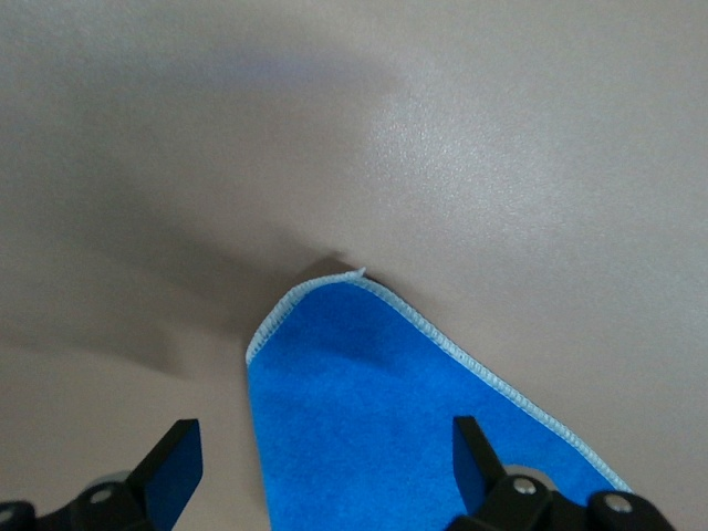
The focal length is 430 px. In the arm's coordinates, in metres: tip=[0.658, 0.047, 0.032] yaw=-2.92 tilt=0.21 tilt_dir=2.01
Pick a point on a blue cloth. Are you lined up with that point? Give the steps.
Blue cloth: pixel (357, 384)
Going straight down, the gripper lands at: (328, 380)
Error right in the picture ~ 0.013 m
Error up in the picture ~ -0.004 m
Picture right, in the arm's axes = (cos(yaw), sin(yaw)) = (cos(-2.92), sin(-2.92)) = (-0.976, -0.220)
Picture up, in the arm's axes = (-sin(yaw), cos(yaw)) = (0.220, -0.976)
Move = error right * picture right + error up * picture up = 0.013 * (-0.976, -0.220) + (-0.004) * (0.220, -0.976) = (-0.014, 0.001) m
Target = tip + move = (0.658, 0.047) + (-0.014, 0.001) = (0.644, 0.048) m
Distance to move = sqrt((-0.014)**2 + 0.001**2) = 0.014 m
Lined up (within 0.02 m)? 0.014 < 0.02, so yes
